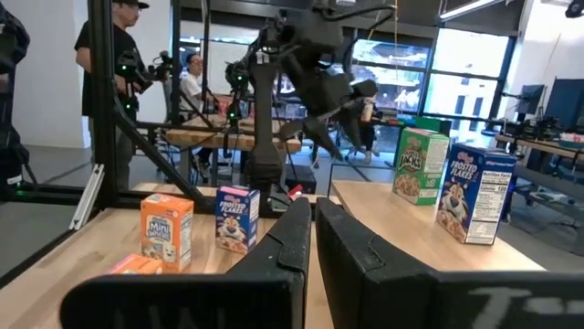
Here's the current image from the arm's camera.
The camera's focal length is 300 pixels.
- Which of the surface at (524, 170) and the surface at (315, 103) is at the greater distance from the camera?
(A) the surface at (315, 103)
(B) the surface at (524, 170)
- (B)
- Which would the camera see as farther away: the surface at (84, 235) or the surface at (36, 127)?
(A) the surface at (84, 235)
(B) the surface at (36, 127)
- (B)
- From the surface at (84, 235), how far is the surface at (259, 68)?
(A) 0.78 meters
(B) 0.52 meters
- (B)
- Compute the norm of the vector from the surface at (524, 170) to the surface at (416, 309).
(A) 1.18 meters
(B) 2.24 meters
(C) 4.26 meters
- (C)
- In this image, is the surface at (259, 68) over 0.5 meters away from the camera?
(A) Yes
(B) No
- (A)
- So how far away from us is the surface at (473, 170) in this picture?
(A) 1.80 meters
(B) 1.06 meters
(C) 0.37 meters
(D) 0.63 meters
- (C)
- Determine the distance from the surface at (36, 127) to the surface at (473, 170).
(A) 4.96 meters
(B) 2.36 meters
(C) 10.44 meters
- (A)
